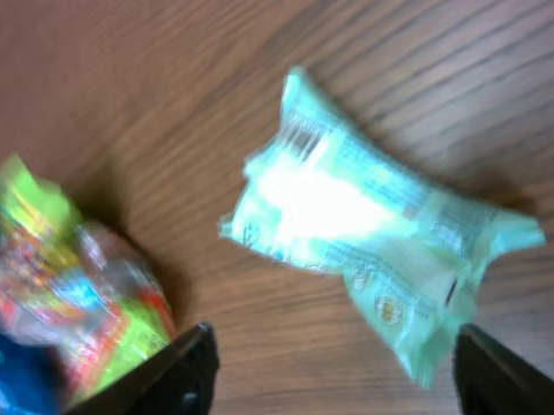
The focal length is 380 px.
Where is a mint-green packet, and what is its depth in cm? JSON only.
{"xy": [341, 213], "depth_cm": 15.0}
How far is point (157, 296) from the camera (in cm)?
21.7
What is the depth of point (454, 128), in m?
0.164
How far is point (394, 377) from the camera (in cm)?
19.2
